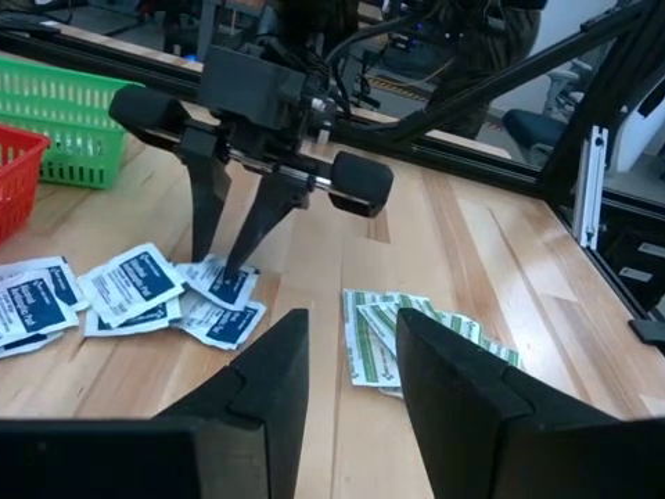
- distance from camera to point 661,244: 61.7 cm
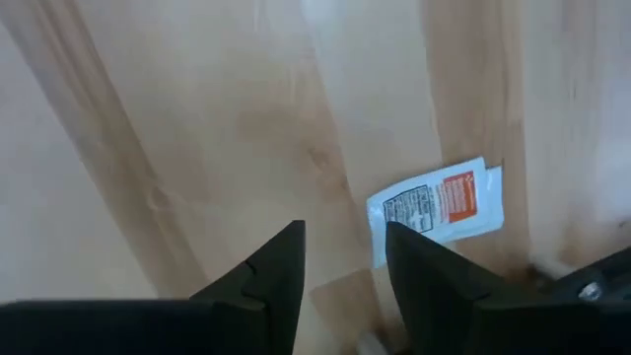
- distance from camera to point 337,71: 12.5 cm
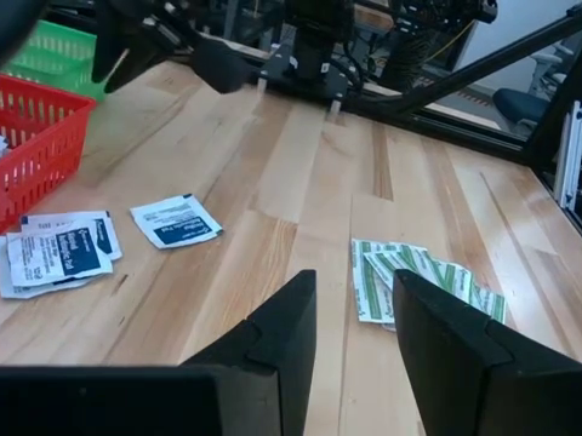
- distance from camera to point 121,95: 44.3 cm
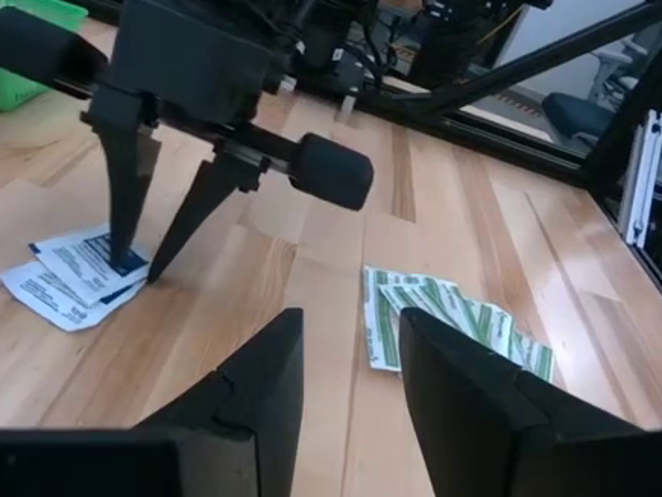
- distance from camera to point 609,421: 6.2 cm
